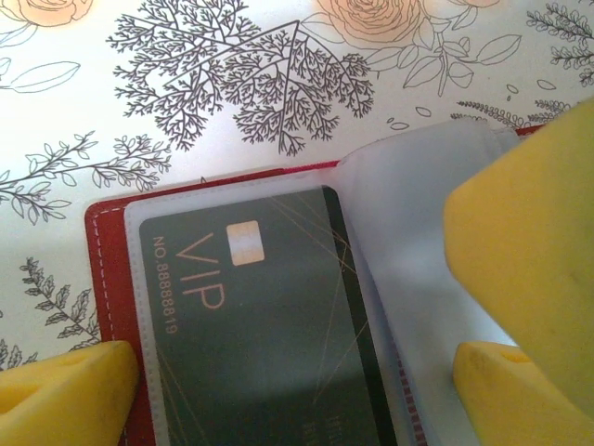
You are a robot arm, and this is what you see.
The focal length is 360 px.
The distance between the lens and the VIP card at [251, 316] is 9.2 cm.
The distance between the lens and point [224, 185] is 10.5 cm.
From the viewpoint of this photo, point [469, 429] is 9.0 cm away.
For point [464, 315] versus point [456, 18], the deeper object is point [456, 18].
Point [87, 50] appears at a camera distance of 11.3 cm.
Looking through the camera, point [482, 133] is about 10.2 cm away.
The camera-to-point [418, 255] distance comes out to 9.2 cm.
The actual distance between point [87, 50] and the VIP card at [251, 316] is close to 9.8 cm.
